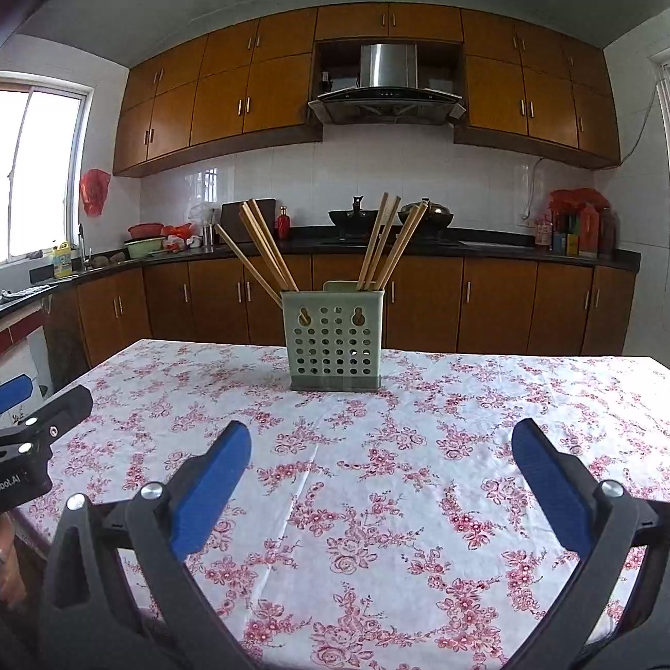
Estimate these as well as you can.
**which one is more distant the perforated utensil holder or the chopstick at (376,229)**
the perforated utensil holder

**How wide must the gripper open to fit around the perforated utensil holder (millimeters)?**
approx. 125mm

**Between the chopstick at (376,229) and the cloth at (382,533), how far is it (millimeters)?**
approx. 293mm

